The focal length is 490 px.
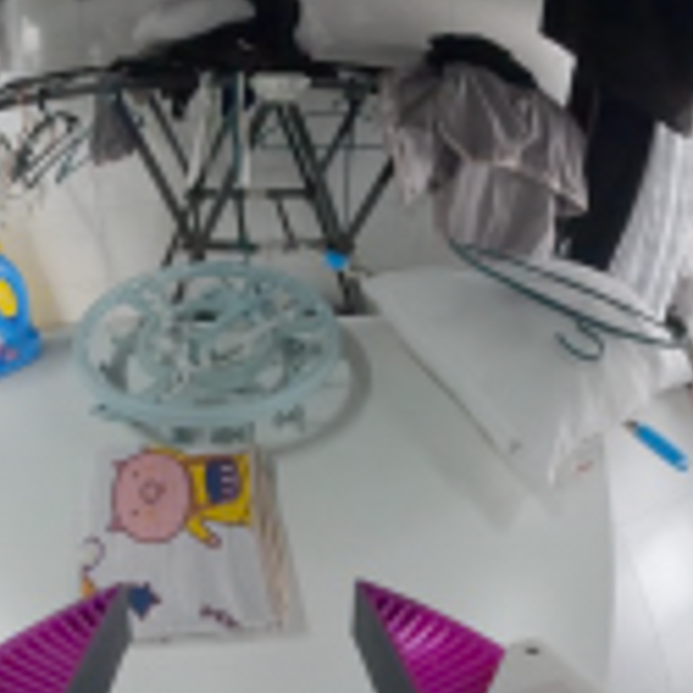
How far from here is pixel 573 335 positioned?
53.4 cm

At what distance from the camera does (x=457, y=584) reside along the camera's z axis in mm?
410

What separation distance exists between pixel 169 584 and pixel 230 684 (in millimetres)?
103

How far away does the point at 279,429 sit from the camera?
1.746 feet

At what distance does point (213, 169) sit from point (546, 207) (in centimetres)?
103.8

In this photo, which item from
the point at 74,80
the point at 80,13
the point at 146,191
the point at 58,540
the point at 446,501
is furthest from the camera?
the point at 146,191

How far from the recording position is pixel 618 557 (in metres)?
0.461

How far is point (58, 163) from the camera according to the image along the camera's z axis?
0.897m

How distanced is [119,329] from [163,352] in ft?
0.441

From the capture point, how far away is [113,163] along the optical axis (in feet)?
4.747

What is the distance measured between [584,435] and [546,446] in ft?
0.203

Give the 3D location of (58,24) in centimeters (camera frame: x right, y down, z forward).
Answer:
(-77.7, -102.8, 102.2)

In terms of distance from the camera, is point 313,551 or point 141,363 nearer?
point 313,551

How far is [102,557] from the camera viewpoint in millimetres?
357

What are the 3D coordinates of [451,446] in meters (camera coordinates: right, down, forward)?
(0.128, 0.113, 0.558)

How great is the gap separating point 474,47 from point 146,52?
35.11 inches

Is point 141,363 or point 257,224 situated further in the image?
point 257,224

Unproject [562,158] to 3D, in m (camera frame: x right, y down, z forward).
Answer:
(0.589, -0.502, 1.110)

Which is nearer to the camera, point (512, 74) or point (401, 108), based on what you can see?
point (401, 108)

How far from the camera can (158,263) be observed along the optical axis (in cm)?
170.2

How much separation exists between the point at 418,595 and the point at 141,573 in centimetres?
24.9

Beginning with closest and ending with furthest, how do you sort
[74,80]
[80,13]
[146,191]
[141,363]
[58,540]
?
[58,540] < [141,363] < [74,80] < [80,13] < [146,191]

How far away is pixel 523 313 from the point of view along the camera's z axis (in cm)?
56.9
